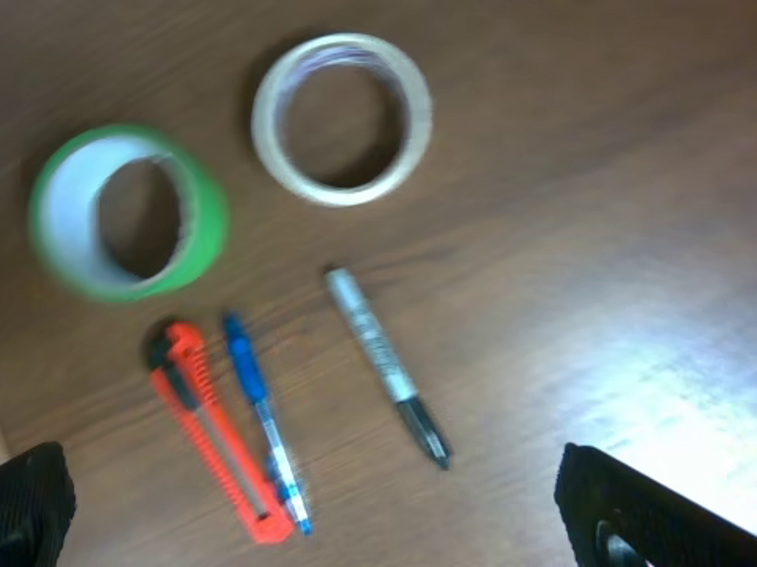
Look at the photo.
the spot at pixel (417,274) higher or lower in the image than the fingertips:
higher
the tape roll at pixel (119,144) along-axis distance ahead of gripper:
20.4 cm
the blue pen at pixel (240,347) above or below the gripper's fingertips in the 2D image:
above
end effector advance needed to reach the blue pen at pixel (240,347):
19.0 cm
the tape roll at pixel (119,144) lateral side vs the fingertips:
left
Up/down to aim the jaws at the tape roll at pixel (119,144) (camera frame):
up
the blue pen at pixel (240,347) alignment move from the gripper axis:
4.8 cm to the left, 9.1 cm down
